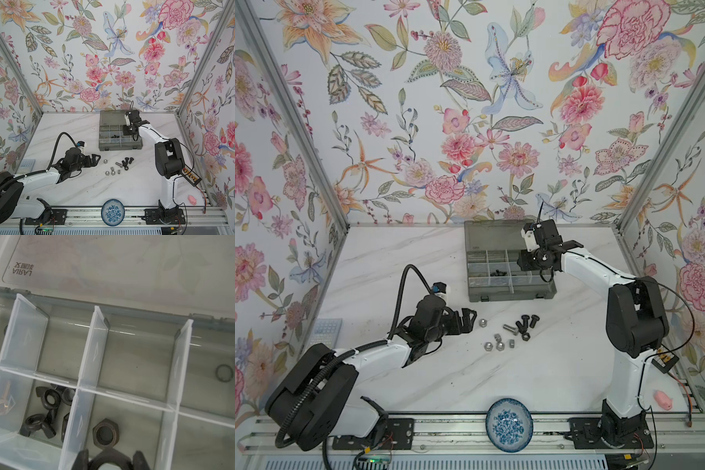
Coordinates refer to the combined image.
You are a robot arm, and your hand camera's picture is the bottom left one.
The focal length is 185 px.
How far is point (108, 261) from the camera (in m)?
0.21
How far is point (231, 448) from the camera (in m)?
0.16
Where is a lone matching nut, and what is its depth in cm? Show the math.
Pixel: (106, 433)
Endpoints: (93, 434), (119, 432)
Span in pixels = √((119 − 93)² + (434 − 432)²) = 26 px
Actual span ≈ 2.4 cm
Depth = focal length × actual span / span in pixels = 185 × 2.4 / 26 = 17.1 cm
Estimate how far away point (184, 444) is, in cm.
17.2
